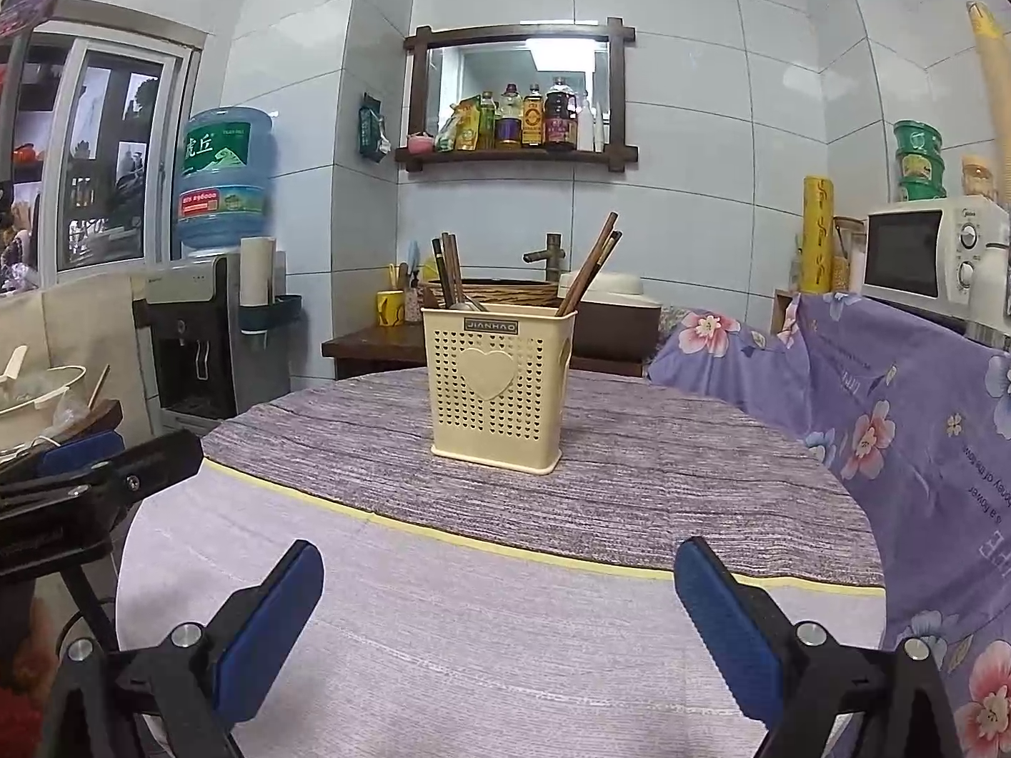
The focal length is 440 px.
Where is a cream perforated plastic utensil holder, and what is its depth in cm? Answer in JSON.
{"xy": [499, 366], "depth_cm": 40.3}
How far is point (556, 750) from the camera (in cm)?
16.1
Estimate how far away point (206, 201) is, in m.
0.815
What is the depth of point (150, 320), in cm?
89.9
